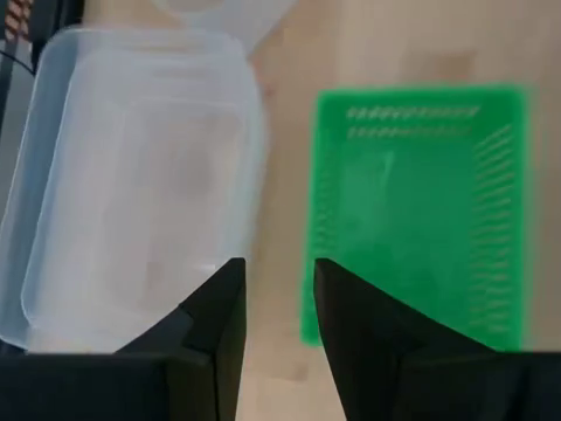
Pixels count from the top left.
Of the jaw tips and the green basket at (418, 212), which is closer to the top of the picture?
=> the green basket at (418, 212)
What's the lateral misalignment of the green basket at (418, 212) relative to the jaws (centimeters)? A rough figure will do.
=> right 11
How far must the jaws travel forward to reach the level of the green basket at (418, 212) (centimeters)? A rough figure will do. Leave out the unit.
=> 15
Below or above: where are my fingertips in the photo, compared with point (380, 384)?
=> above
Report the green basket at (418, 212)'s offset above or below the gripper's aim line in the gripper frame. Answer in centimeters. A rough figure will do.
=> down 3
